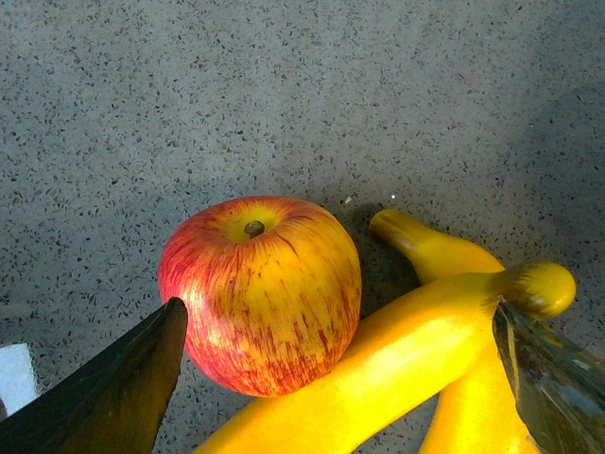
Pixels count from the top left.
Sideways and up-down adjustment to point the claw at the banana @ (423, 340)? 3.5cm to the right and 3.4cm down
